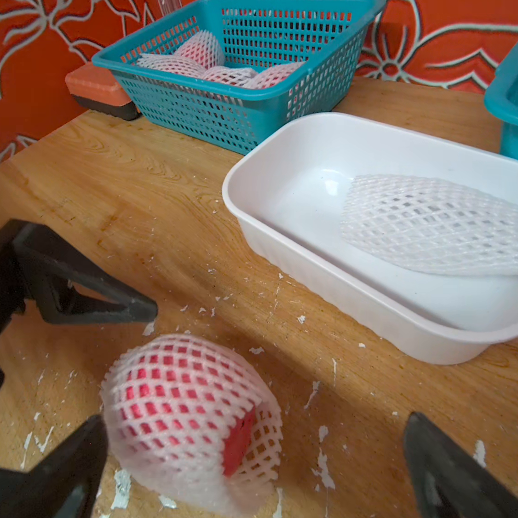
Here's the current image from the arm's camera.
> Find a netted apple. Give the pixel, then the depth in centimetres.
(187, 415), 12.2cm
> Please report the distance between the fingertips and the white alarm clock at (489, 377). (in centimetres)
No white alarm clock in this image.
